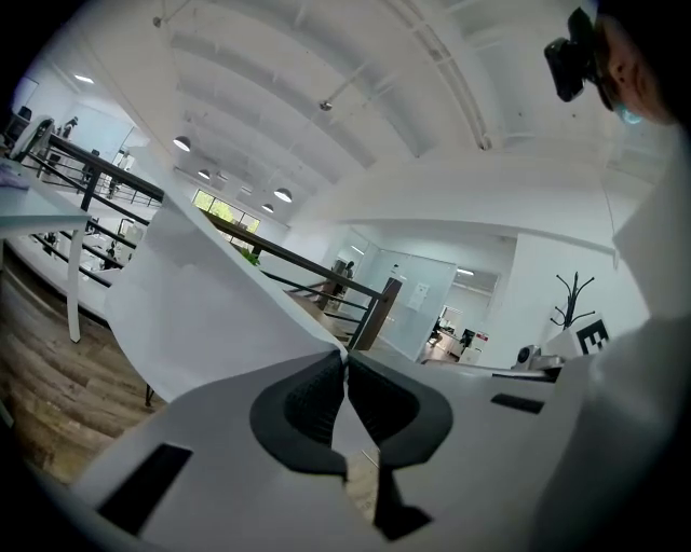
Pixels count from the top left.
point 341,209 rearward offset from point 424,218:
1.76 m
lens-to-point 255,245 distance:
1.04 m
point 341,209 distance from point 310,174:
1.80 m
deeper object, point 416,196 vs point 358,247:
point 358,247
point 395,294 or point 310,174 in front:
point 395,294
distance from point 255,245 to point 358,247:
3.78 m
point-to-point distance point 395,294–point 424,218:
1.12 m
